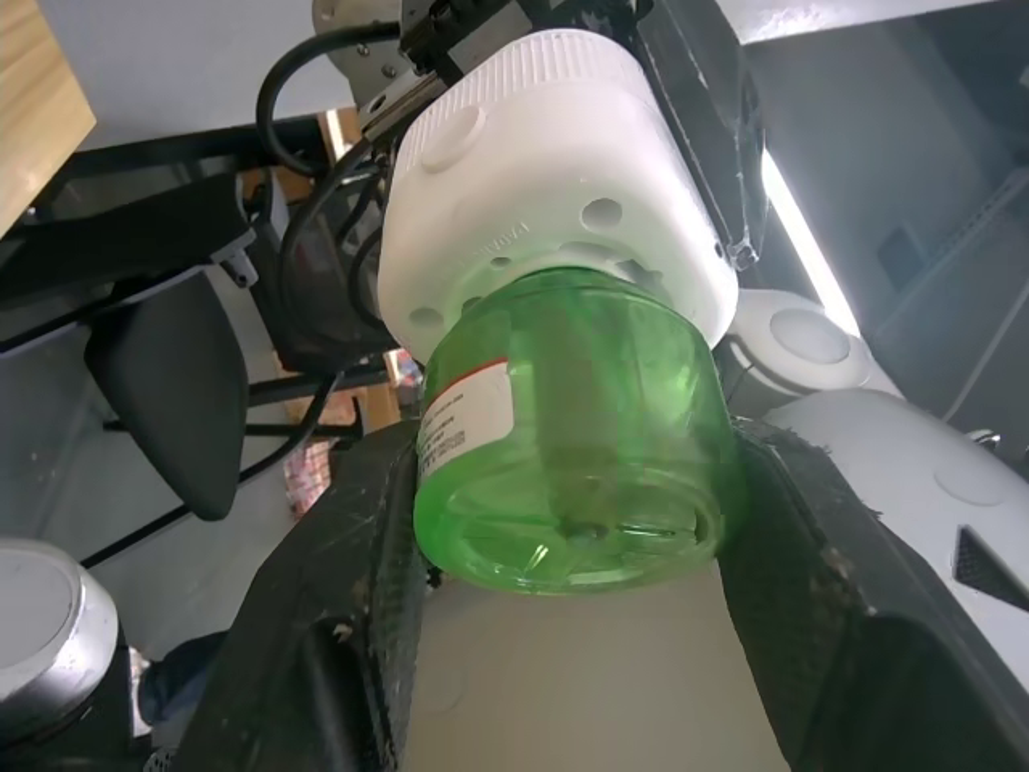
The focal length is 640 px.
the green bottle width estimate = 39mm
